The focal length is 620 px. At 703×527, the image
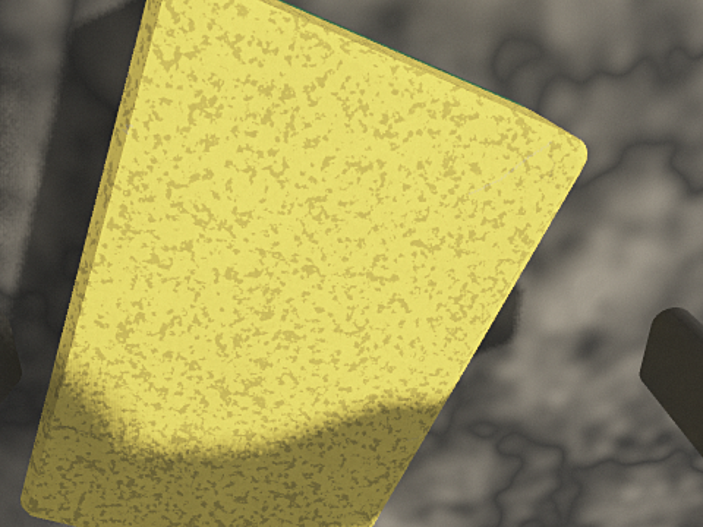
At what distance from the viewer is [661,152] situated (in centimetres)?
10.8

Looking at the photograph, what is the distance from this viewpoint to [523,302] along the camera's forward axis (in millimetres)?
119

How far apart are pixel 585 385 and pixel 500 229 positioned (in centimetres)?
6.2

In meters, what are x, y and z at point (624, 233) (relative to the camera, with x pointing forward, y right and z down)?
(0.114, 0.050, -0.005)

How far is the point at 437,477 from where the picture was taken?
13.6 cm

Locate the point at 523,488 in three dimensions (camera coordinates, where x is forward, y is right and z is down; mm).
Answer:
(139, 39, 51)

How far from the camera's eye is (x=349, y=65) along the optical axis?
0.072 metres

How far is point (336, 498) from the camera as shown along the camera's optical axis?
0.327ft

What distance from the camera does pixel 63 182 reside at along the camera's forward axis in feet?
0.338

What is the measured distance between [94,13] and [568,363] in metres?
0.106

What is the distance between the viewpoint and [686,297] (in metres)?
0.121

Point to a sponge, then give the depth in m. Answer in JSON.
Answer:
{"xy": [280, 280], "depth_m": 0.083}

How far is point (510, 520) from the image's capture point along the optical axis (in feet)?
0.470
